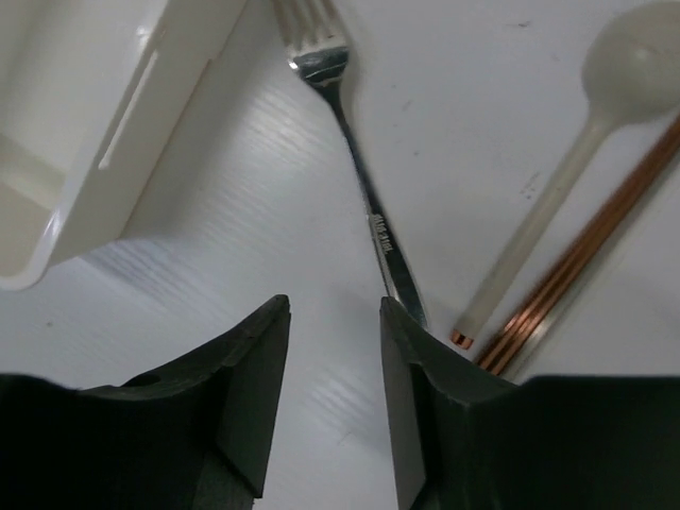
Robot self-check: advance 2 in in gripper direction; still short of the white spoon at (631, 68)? Yes.
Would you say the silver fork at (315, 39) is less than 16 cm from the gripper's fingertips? Yes.
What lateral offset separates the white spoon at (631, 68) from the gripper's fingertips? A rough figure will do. Right by 12 cm.
